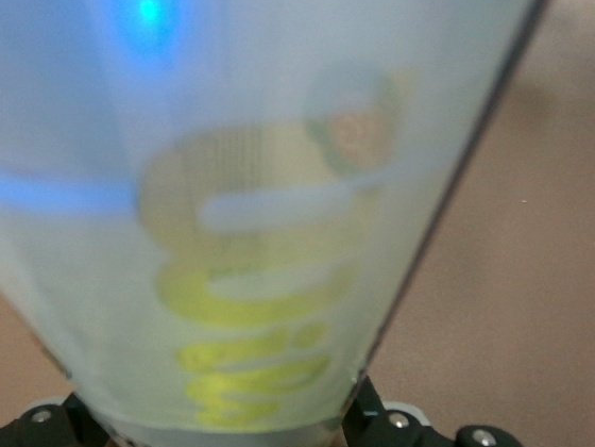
**what's the in-plane offset to the can at x=266, y=236 from the tool tip's line**
1.2 centimetres to the right and 6.8 centimetres up should do it.

